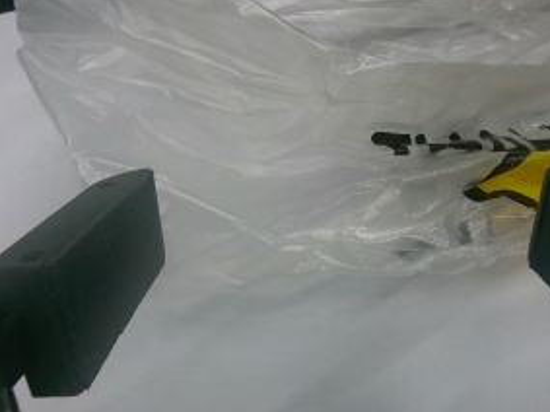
the spot at pixel <331, 8> camera depth: 28 centimeters
proximity winner the spot at pixel <455, 354> vs the spot at pixel <103, 102>: The spot at pixel <455, 354>
the bag at <294, 129> z distance from camera: 15 centimeters
the spot at pixel <68, 377> z distance from camera: 7 centimeters
the spot at pixel <125, 14> camera depth: 15 centimeters
spatial distance the bag at <294, 129> to the spot at pixel <455, 354>: 9 centimeters
